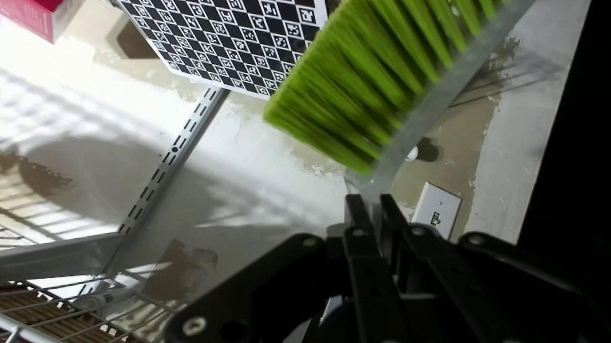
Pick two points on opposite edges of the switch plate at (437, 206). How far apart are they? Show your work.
Physical size: about 6.8 cm
Edges: (418, 203), (455, 217)
Apparent size = sqrt((455 - 418)^2 + (217 - 203)^2) = 40 px
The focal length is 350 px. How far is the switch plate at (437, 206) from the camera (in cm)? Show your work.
Depth = focal length * physical size / apparent size = 350 * 6.8 / 40 = 59.5 cm
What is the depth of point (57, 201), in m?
0.541
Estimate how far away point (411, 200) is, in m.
0.599
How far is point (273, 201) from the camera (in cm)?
58.2
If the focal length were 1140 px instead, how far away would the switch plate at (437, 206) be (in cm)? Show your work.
Depth = focal length * physical size / apparent size = 1140 * 6.8 / 40 = 193.8 cm
